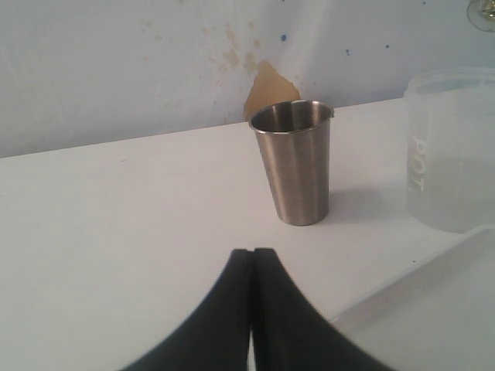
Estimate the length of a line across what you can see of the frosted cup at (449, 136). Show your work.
True span ≈ 16.7 cm
Endpoints: (449, 69), (449, 230)
Span in the image = 230 - 69 = 161 px
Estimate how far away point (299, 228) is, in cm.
43.9
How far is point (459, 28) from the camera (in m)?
0.694
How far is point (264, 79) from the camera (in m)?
0.755
